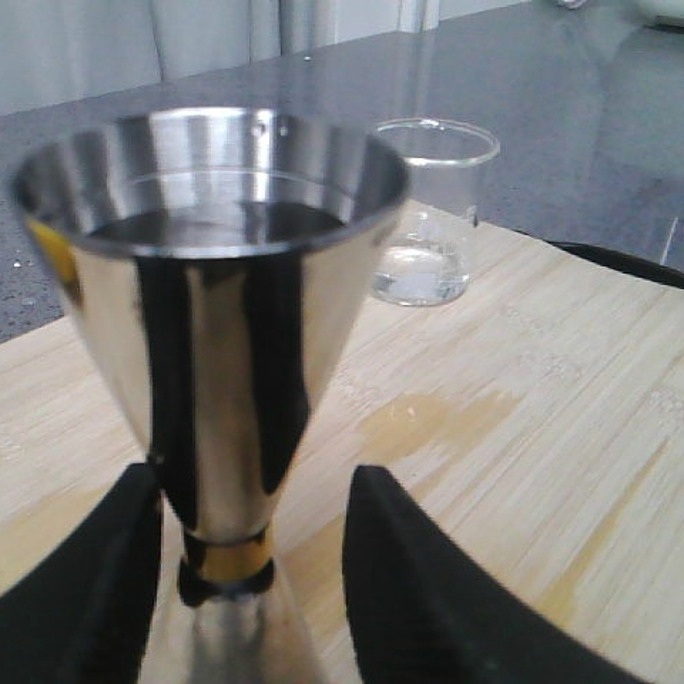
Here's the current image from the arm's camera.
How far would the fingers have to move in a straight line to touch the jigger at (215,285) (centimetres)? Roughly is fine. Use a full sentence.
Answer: From the fingertips, the distance to the jigger at (215,285) comes to 6 cm.
